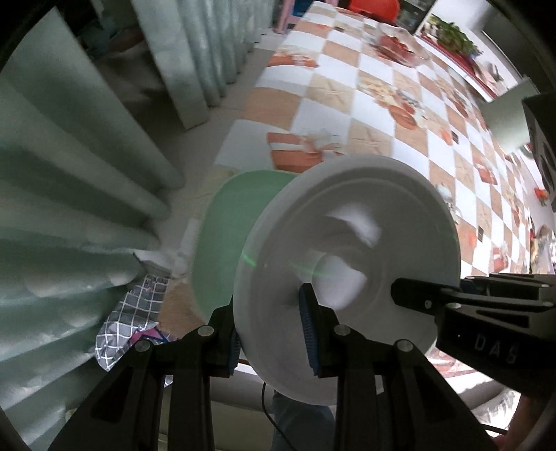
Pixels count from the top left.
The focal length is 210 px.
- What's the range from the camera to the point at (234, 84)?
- about 0.86 metres
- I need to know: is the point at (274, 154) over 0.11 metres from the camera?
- yep
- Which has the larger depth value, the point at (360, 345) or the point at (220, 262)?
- the point at (220, 262)
